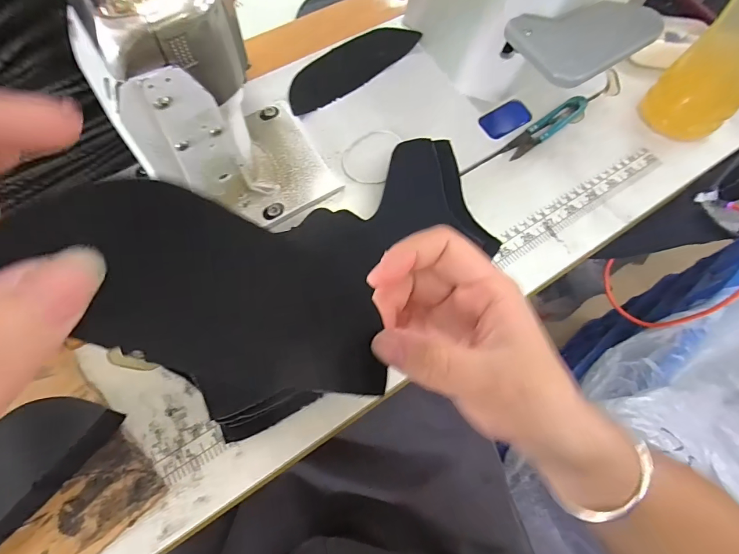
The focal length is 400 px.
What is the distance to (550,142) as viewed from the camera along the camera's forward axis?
0.375 m

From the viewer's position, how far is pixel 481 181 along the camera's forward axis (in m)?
0.355

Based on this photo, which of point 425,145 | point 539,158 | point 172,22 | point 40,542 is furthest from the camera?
point 539,158

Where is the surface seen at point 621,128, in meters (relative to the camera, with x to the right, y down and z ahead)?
(0.243, -0.145, 0.390)

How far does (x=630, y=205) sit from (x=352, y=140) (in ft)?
0.820

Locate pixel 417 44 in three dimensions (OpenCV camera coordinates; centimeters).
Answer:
(4.6, -23.0, 38.9)

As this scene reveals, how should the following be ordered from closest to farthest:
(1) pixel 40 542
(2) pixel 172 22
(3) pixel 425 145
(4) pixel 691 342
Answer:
(2) pixel 172 22
(1) pixel 40 542
(3) pixel 425 145
(4) pixel 691 342

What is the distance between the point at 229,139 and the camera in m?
0.238

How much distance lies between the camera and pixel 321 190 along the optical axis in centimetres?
33.0

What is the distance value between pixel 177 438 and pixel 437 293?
0.201 metres

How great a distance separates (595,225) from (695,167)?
0.133 meters

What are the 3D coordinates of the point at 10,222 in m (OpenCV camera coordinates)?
(-0.277, -0.042, 0.294)

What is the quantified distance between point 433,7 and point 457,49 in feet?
0.154

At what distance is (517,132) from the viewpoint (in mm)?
376

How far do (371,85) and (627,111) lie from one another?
0.254 metres

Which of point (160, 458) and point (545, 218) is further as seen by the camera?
point (545, 218)

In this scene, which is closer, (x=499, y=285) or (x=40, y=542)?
(x=499, y=285)

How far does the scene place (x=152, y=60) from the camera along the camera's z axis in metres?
0.167

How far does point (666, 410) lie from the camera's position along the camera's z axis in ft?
1.328

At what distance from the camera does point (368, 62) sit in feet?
1.253

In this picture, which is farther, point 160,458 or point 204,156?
point 160,458

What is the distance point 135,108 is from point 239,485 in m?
0.225

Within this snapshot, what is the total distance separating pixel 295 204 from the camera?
12.67 inches
